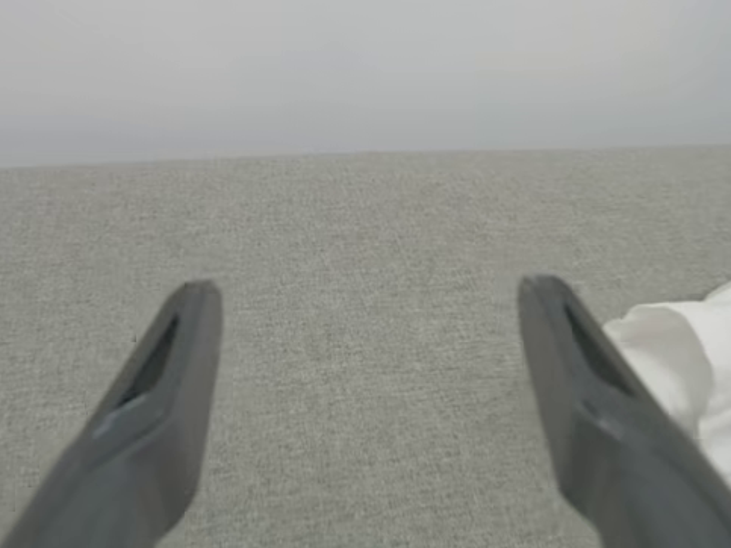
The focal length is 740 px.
Less than 100 centimeters between the lens and the surface at (510, 35)?
Yes
Is the surface at (703, 262) or the surface at (8, 358) the nearer one?
surface at (8, 358)
Does the surface at (5, 411) or the surface at (376, 0) sit farther from the camera?
surface at (376, 0)
For the log: distance between the surface at (510, 35) and the surface at (633, 124) (cm)? Roughly is fine. Leave out the unit.
15
From the camera, how far is the surface at (633, 124) (cm)? Roughly is fine. Leave out the unit.
61
distance camera the surface at (541, 510)
(Unit: cm) Roughly is fine. Leave out the unit.
24
how far is it the surface at (541, 510) to the surface at (5, 411)
(Unit: cm) Roughly is fine. Leave out the unit.
19
